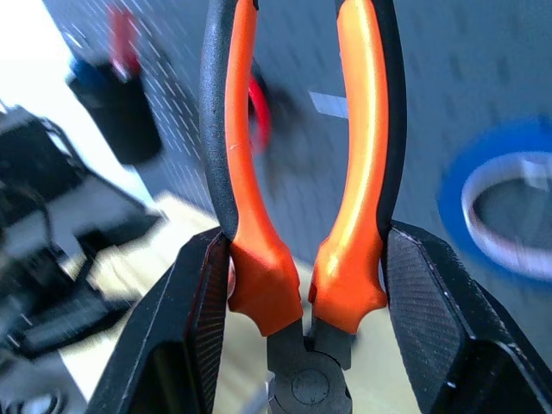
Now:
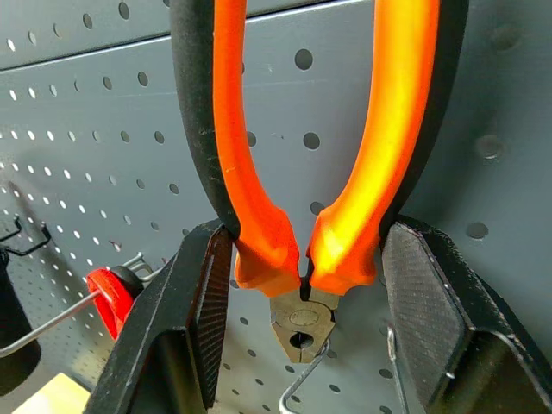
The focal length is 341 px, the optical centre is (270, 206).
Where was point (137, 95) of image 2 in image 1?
out of view
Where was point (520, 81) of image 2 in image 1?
out of view
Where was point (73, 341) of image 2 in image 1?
[181, 150]
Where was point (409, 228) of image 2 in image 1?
on the gripper
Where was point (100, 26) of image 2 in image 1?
out of view
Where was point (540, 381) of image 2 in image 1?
on the gripper
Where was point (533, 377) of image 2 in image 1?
on the gripper
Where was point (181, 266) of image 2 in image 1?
on the gripper
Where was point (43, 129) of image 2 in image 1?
out of view
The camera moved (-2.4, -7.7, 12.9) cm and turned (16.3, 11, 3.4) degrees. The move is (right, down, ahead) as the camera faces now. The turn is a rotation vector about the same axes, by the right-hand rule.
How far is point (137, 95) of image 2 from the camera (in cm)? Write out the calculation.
Same point in image 1: out of view, so can't triangulate
Estimated depth ≈ 13.8 cm
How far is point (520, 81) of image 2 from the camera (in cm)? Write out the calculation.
Same point in image 1: out of view, so can't triangulate
Estimated depth ≈ 7.7 cm
